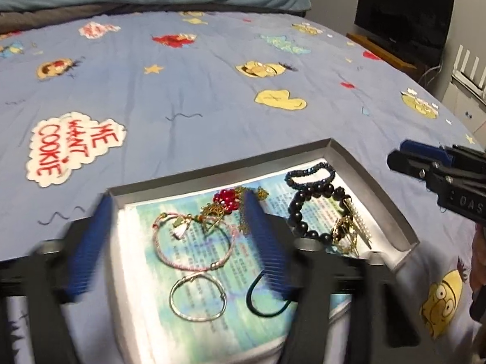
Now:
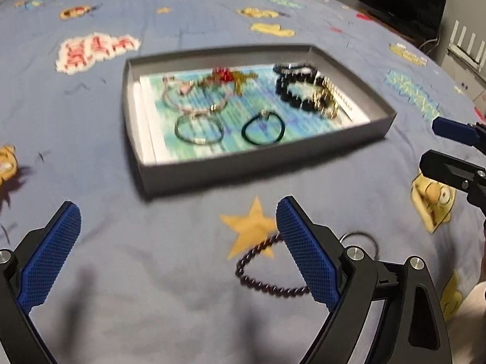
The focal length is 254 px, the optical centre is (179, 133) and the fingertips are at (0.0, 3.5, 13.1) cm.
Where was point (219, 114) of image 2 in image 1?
[222, 269]
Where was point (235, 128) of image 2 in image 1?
[240, 292]
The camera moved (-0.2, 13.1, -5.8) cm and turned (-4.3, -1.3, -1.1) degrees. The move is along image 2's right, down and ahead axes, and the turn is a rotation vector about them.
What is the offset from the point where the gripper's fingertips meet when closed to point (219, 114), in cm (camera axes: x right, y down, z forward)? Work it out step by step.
Same point in image 1: (222, 269)
Lens distortion: too large to triangulate
Depth by eye ~ 27.1 cm
Right of the camera = (x - centre x) * depth / focal length = (219 - 179) * 27.1 / 254 = 4.3 cm
Down from the camera = (y - centre y) * depth / focal length = (114 - 133) * 27.1 / 254 = -2.0 cm
From the fingertips = (right, down, depth) - fingertips = (4.3, -2.0, 27.1) - (0.0, 3.5, 13.1) = (4.3, -5.5, 14.0) cm
Would the fingertips close on that exact spot? no
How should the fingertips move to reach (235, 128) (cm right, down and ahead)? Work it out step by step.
Same point in image 1: (240, 292)
Lens distortion: too large to triangulate
Depth by eye ~ 25.2 cm
Right of the camera = (x - centre x) * depth / focal length = (235 - 179) * 25.2 / 254 = 5.6 cm
Down from the camera = (y - centre y) * depth / focal length = (128 - 133) * 25.2 / 254 = -0.5 cm
From the fingertips = (right, down, depth) - fingertips = (5.6, -0.5, 25.2) - (0.0, 3.5, 13.1) = (5.6, -4.0, 12.1) cm
Would the fingertips close on that exact spot? no
